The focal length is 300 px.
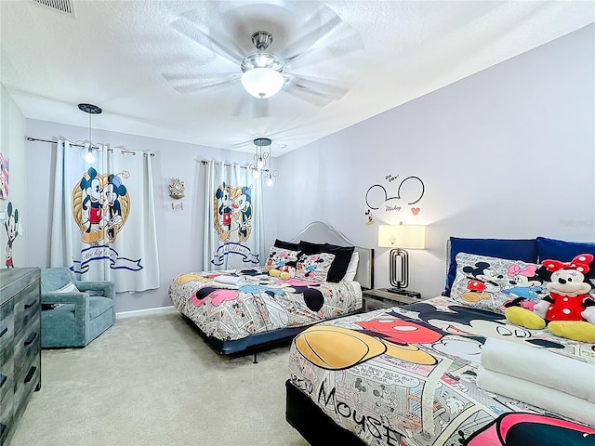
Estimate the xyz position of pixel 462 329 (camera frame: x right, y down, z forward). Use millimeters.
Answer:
(912, 588, 1641)

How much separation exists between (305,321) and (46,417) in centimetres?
198

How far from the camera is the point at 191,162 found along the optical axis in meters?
4.63

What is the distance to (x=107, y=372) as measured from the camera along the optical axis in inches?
98.9

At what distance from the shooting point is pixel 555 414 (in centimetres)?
88

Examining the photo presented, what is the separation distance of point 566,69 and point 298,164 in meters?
3.33

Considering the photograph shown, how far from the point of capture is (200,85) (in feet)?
8.88

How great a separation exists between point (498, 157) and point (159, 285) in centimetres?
437

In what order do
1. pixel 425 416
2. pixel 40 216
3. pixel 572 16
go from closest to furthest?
pixel 425 416
pixel 572 16
pixel 40 216

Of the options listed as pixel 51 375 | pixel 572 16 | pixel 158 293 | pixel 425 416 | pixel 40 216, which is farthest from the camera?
pixel 158 293

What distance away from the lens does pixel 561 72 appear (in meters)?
2.13

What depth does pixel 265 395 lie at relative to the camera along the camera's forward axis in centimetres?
217

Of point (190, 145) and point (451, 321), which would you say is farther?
point (190, 145)

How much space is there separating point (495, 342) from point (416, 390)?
1.20ft

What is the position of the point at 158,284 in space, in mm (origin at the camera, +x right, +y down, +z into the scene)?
(-1998, 889, 4270)

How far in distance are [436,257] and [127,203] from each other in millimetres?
3937

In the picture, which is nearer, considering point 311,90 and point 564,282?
point 564,282

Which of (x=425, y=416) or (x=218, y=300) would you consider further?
(x=218, y=300)

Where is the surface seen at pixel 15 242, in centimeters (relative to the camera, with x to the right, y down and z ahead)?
(-292, 21, 307)

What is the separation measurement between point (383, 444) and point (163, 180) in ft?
14.0

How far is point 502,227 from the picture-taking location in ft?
7.98

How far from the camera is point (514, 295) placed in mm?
1884

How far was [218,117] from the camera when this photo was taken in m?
3.52
